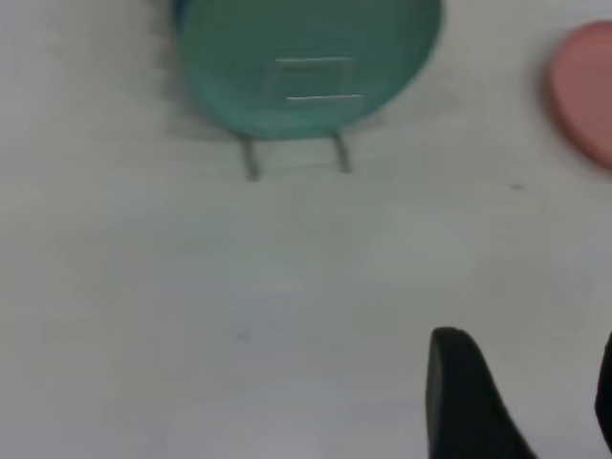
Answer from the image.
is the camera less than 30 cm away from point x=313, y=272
no
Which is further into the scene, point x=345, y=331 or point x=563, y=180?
It's point x=563, y=180.
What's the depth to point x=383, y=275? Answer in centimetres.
Approximately 41.7 cm.
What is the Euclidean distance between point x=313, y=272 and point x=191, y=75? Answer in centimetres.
They're about 16.1 cm apart.
